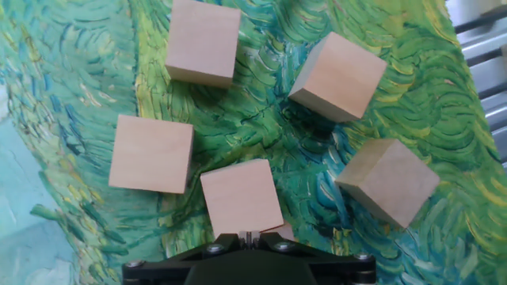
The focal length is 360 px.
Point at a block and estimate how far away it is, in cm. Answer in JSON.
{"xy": [386, 178], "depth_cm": 32.1}
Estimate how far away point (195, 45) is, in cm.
30.0
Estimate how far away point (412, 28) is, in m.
0.39
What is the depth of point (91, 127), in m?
0.34
